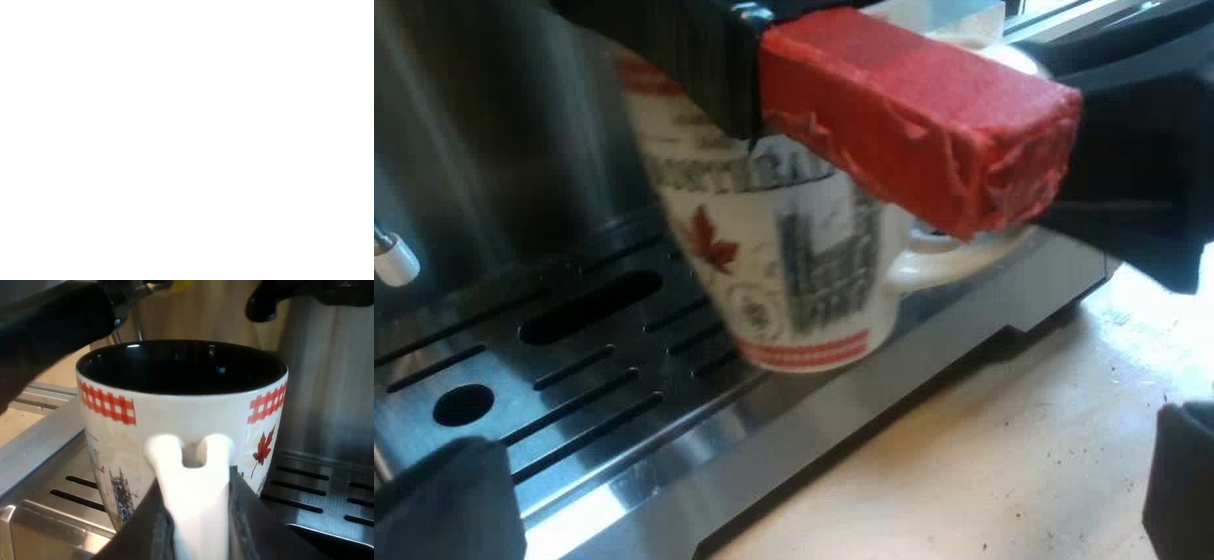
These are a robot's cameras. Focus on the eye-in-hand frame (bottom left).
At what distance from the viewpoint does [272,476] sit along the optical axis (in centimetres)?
26.9

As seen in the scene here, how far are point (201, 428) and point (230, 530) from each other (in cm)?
3.4

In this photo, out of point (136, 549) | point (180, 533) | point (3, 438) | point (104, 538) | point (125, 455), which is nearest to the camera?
point (136, 549)

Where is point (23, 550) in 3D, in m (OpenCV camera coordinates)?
(-0.108, 0.079, 0.230)

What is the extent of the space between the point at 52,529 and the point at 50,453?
3.75 inches

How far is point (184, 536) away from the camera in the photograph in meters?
0.10

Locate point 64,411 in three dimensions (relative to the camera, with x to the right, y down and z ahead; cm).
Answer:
(-13.4, -1.5, 37.4)

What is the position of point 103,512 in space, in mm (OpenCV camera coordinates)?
(-59, 58, 238)

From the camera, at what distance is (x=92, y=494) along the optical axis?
0.835 ft

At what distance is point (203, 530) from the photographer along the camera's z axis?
9.4 cm

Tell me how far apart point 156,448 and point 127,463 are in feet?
0.07

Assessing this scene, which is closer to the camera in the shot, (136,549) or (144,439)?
(136,549)

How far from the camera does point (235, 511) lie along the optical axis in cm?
8.9

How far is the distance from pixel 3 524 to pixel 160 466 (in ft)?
0.59

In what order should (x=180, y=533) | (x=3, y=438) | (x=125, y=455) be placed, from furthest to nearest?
(x=3, y=438) → (x=125, y=455) → (x=180, y=533)

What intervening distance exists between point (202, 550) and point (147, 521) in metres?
0.02

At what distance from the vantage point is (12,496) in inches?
10.18

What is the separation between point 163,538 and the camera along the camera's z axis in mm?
84

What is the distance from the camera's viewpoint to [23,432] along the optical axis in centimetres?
34.1

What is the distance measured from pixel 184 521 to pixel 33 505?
7.44 inches

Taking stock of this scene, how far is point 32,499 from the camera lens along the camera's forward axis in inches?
9.98

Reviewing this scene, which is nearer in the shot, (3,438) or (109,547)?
(109,547)

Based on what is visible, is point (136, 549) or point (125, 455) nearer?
point (136, 549)
